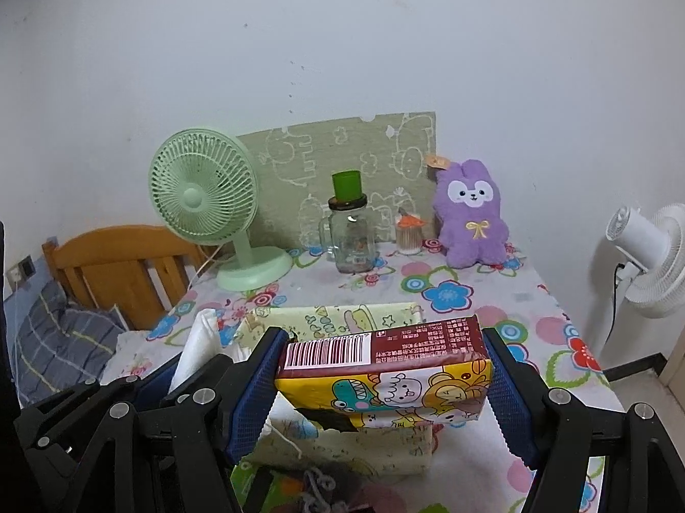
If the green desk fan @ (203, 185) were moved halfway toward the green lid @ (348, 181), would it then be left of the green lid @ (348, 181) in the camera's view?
Yes.
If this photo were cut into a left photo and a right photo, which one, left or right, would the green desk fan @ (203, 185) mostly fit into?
Left.
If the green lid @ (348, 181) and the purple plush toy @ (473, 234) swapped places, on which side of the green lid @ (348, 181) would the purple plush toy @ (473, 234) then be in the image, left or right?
Left.
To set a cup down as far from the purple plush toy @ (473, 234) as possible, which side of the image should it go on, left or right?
Left.
